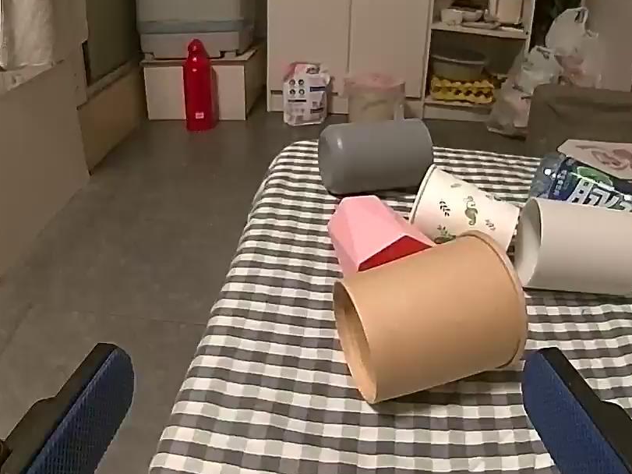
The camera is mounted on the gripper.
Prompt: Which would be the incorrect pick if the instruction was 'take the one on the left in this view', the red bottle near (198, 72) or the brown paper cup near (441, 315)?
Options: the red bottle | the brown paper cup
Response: the brown paper cup

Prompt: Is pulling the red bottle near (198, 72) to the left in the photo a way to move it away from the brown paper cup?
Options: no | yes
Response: yes

